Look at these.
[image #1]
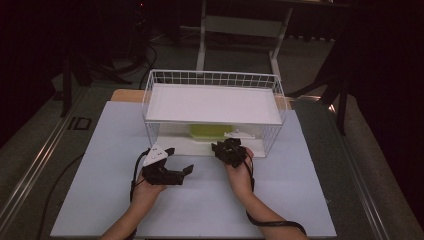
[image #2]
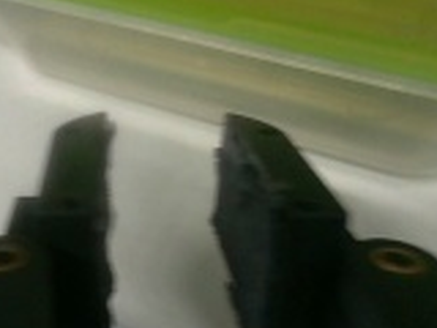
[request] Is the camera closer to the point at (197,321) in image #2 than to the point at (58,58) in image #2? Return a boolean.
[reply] true
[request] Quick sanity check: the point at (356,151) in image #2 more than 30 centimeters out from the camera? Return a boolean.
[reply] false
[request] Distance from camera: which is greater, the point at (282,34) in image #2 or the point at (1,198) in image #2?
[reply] the point at (1,198) in image #2
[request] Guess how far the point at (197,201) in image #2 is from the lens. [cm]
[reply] 14.8 centimeters
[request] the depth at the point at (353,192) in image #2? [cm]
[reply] 14.8 centimeters
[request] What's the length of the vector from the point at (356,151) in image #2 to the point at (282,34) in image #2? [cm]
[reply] 5.1 centimeters
